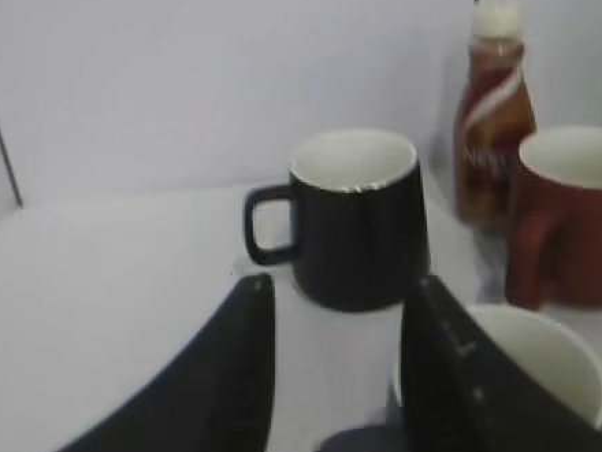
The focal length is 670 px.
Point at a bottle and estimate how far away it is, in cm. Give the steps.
Position in the image: (494, 117)
Edge pixels: (478, 227), (516, 2)
Size in pixels = √((516 − 478)² + (227 − 2)²) = 228 px
Physical size ≈ 15.7 cm
Depth = focal length × physical size / size in pixels = 670 × 15.7 / 228 = 46.1 cm
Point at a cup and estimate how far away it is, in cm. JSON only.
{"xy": [586, 206], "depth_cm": 36.4}
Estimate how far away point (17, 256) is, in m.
0.51
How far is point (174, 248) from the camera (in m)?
0.49
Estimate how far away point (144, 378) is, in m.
0.38
